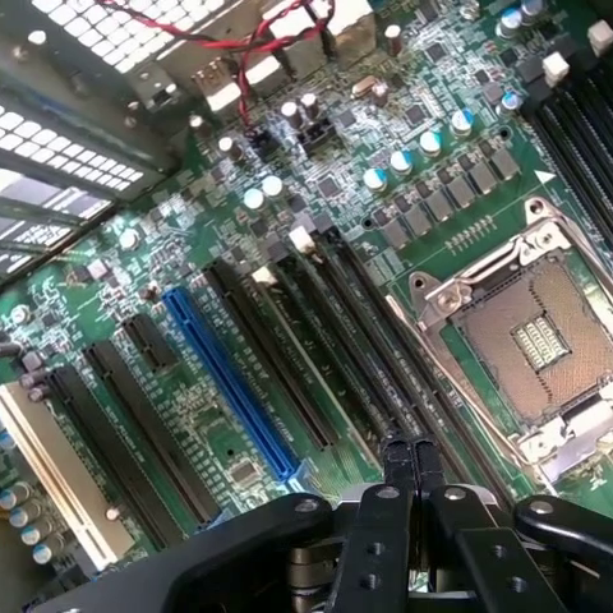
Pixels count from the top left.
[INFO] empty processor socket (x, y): [545, 339]
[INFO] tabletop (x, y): tabletop not visible
